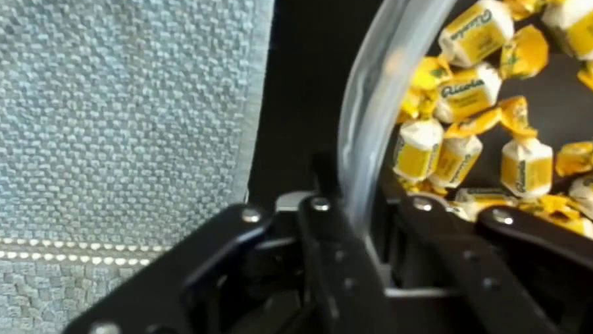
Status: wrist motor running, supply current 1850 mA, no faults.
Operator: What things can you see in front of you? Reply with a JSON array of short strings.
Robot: ["yellow and white wrapped sweets", "grey-blue woven cloth", "black surface", "black gripper", "clear curved strip"]
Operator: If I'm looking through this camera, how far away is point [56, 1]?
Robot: 16.3 cm.
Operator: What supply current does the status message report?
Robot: The reported supply current is 1850 mA.
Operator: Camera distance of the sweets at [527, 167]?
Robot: 18.9 cm.
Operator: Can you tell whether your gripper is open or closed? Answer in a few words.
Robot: Not clearly visible
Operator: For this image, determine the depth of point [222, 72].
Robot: 17.9 cm.
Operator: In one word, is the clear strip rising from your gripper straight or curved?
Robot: Curved
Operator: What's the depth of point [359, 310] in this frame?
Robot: 8.3 cm.
